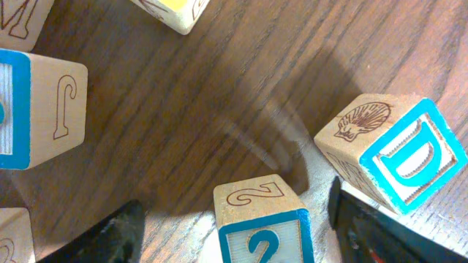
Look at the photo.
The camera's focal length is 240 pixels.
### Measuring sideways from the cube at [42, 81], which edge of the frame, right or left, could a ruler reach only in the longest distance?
right

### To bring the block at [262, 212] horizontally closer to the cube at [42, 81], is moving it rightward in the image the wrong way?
yes

